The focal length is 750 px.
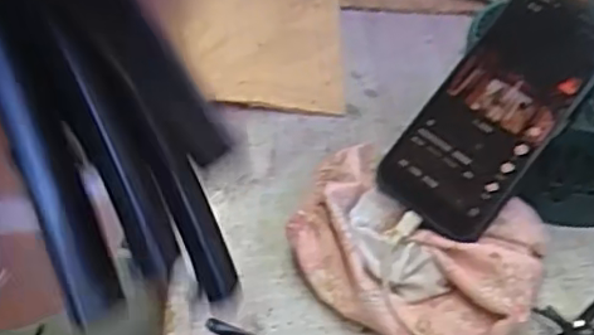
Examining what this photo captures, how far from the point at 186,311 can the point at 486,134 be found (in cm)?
20.7

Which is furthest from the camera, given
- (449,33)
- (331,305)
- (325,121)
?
(449,33)

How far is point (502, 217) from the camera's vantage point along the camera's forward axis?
45.0 centimetres

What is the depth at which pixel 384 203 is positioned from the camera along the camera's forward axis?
475 millimetres

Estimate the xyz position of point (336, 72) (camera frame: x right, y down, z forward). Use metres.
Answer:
(0.032, -0.077, 0.604)

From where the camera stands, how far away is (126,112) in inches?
4.07

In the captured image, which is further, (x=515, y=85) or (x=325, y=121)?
(x=325, y=121)

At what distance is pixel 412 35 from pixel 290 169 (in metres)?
0.21

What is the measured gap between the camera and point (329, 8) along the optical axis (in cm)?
67.7

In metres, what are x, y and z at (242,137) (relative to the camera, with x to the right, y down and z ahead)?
(-0.040, -0.022, 0.544)

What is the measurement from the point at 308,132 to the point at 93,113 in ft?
1.51

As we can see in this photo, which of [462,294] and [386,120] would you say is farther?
[386,120]

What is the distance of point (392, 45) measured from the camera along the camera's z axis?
0.65 meters

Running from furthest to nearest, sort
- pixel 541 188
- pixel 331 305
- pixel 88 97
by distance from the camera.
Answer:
pixel 541 188, pixel 331 305, pixel 88 97

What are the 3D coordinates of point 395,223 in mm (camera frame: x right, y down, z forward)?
(61, 35, 461)

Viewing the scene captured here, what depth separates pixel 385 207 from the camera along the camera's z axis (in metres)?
0.47

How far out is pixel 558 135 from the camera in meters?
0.44

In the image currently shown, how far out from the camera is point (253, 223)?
0.48m

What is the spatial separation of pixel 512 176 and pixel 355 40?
0.847 ft

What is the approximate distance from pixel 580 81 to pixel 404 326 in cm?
17.7

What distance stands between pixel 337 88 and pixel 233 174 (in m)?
0.12

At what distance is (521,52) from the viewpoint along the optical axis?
17.95 inches

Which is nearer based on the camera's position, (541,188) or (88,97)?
(88,97)
